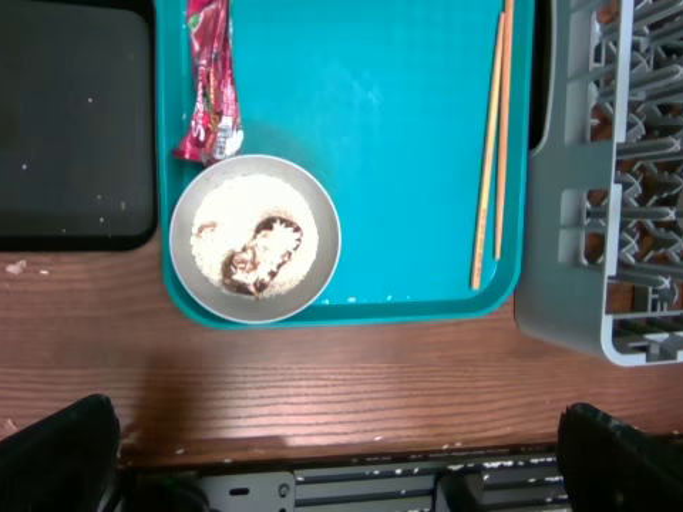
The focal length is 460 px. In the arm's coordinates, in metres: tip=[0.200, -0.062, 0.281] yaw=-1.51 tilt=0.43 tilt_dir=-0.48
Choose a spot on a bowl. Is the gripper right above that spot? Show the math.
Bowl: at (242, 310)
Spot straight below the gripper: (258, 271)
Gap right in the picture ≈ -0.012 m
Gap up in the picture ≈ -0.028 m
Picture right, in the arm's axes = (cos(yaw), sin(yaw)) = (cos(-1.51), sin(-1.51)) = (0.061, -0.998)
Picture up, in the arm's axes = (-sin(yaw), cos(yaw)) = (0.998, 0.061)
Move = gap right * picture right + gap up * picture up = -0.012 * (0.061, -0.998) + (-0.028) * (0.998, 0.061) = (-0.029, 0.010) m
Target = tip + move = (0.200, -0.062) + (-0.029, 0.010) = (0.171, -0.052) m
Distance to move = sqrt((-0.029)^2 + 0.010^2) = 0.031 m
Lined up (within 0.02 m)? 0.031 >= 0.02, so no
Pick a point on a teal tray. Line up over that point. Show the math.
Teal tray: at (362, 71)
Spot straight below the gripper: (258, 271)
Gap right in the picture ≈ 0.086 m
Gap up in the picture ≈ 0.160 m
Picture right, in the arm's axes = (cos(yaw), sin(yaw)) = (cos(-1.51), sin(-1.51)) = (0.061, -0.998)
Picture up, in the arm's axes = (-sin(yaw), cos(yaw)) = (0.998, 0.061)
Move = gap right * picture right + gap up * picture up = 0.086 * (0.061, -0.998) + 0.160 * (0.998, 0.061) = (0.165, -0.076) m
Target = tip + move = (0.200, -0.062) + (0.165, -0.076) = (0.365, -0.138) m
Distance to move = sqrt(0.165^2 + (-0.076)^2) = 0.182 m
Lined up to begin with (within 0.02 m)? 0.182 >= 0.02, so no
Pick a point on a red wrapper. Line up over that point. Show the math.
Red wrapper: at (214, 140)
Spot straight below the gripper: (258, 271)
Gap right in the picture ≈ -0.030 m
Gap up in the picture ≈ 0.093 m
Picture right, in the arm's axes = (cos(yaw), sin(yaw)) = (cos(-1.51), sin(-1.51)) = (0.061, -0.998)
Picture up, in the arm's axes = (-sin(yaw), cos(yaw)) = (0.998, 0.061)
Move = gap right * picture right + gap up * picture up = -0.030 * (0.061, -0.998) + 0.093 * (0.998, 0.061) = (0.091, 0.036) m
Target = tip + move = (0.200, -0.062) + (0.091, 0.036) = (0.291, -0.026) m
Distance to move = sqrt(0.091^2 + 0.036^2) = 0.098 m
Lined up to begin with (within 0.02 m)? 0.098 >= 0.02, so no
